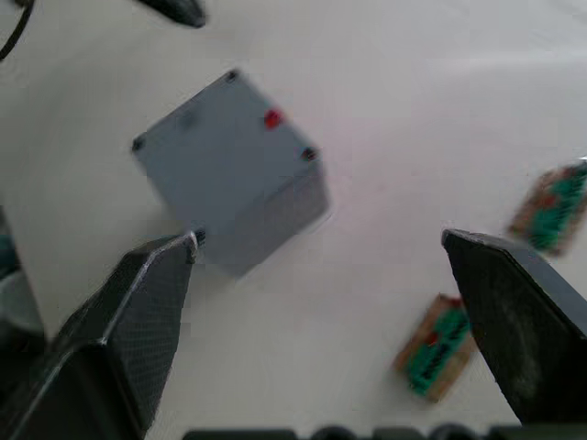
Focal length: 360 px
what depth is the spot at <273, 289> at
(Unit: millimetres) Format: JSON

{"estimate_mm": 204}

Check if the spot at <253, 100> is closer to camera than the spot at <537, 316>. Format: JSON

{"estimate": false}

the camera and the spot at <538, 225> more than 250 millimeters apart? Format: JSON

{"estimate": false}

